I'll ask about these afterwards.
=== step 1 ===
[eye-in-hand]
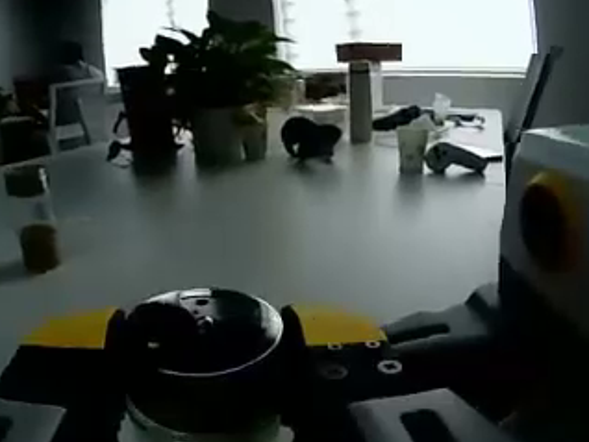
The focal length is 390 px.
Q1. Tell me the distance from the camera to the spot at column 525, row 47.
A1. 1.680 metres

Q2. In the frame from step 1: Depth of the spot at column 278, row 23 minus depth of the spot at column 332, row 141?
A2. 1.567 metres

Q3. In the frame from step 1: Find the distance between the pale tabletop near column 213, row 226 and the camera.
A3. 0.539 metres

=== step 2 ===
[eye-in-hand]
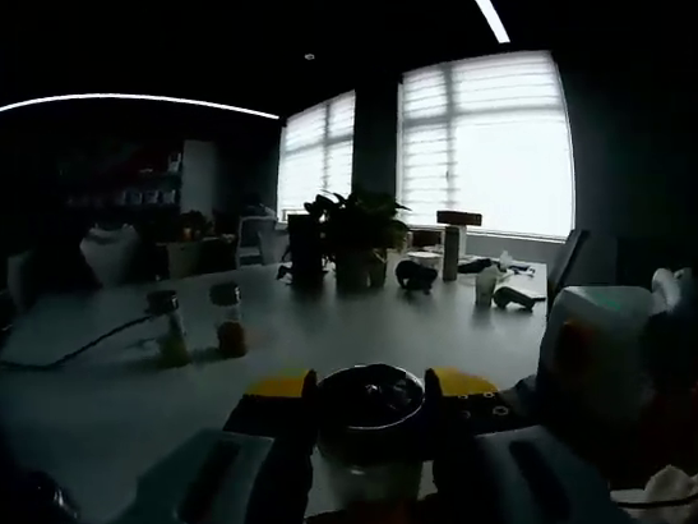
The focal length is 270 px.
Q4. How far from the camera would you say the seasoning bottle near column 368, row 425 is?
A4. 0.084 metres

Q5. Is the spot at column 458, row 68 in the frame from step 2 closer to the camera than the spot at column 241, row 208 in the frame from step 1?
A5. No

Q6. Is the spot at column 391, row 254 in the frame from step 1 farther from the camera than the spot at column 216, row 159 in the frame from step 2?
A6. No

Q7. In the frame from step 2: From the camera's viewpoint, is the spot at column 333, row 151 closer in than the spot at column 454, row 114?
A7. No

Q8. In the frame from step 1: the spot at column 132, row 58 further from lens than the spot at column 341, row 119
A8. Yes

